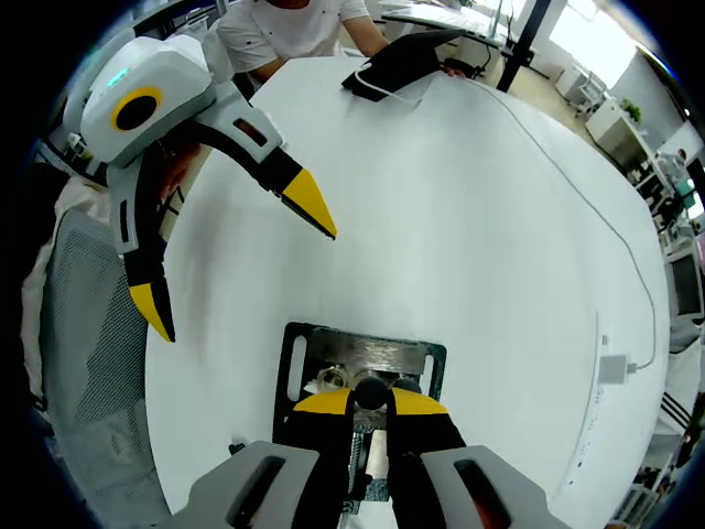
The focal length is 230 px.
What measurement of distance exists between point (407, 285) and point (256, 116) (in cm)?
17.6

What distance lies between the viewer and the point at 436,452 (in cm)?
5.1

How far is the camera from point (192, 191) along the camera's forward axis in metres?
0.223

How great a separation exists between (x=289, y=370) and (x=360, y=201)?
0.170 m

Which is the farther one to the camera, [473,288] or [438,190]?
[438,190]

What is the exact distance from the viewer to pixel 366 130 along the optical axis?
249mm

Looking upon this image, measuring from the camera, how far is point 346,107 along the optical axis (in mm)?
262

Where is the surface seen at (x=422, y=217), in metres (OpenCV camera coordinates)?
(0.057, -0.061, 0.220)

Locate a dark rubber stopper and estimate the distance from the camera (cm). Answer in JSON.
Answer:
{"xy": [372, 389], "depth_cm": 11.9}

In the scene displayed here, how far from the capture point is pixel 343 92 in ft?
0.896

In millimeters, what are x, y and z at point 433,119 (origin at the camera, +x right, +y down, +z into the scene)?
(96, -224, 262)

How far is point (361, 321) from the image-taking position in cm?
19.4

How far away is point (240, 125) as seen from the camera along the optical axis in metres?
0.104

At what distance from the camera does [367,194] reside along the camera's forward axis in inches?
8.83

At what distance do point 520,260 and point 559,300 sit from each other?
0.076 m

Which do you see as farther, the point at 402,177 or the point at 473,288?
the point at 402,177

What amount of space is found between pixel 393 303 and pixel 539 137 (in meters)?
0.420

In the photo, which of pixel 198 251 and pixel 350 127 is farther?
pixel 350 127
